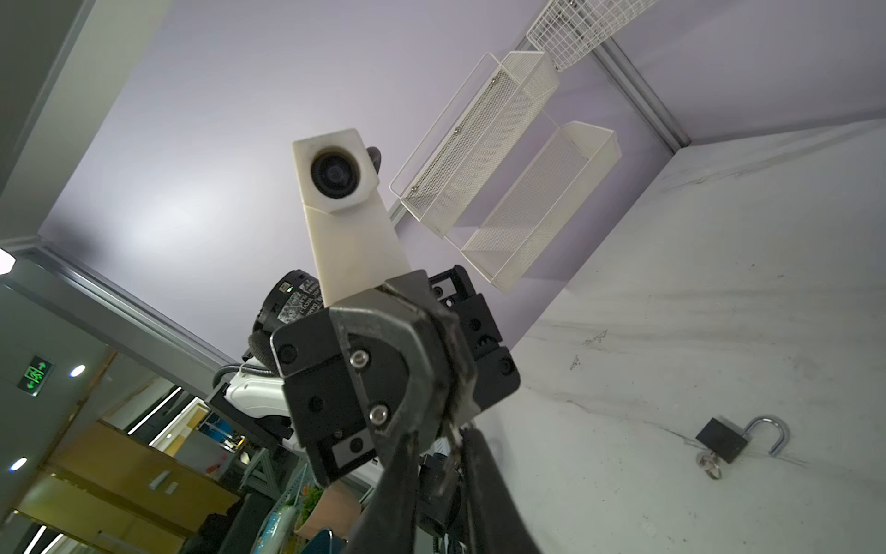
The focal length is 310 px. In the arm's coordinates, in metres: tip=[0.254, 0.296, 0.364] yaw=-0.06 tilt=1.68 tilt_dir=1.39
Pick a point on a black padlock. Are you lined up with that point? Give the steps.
Black padlock: at (723, 443)
Spot straight below the gripper: (434, 445)
Error right in the image ≈ 0.060 m
Error up in the image ≈ 0.173 m
Image right, in the arm's axes = (cos(yaw), sin(yaw)) = (cos(-0.06), sin(-0.06)) = (0.998, -0.060)
Image up, in the arm's axes = (-sin(yaw), cos(yaw)) = (0.060, 0.998)
Move = error right · image right + error up · image up = 0.060 · (0.998, -0.060) + 0.173 · (0.060, 0.998) = (0.070, 0.169) m
New position = tip + move = (0.254, 0.296) + (0.070, 0.169) = (0.324, 0.465) m
Length of the move = √(0.070² + 0.169²) = 0.183 m
Lined up (within 0.02 m)? 0.183 ≥ 0.02, so no
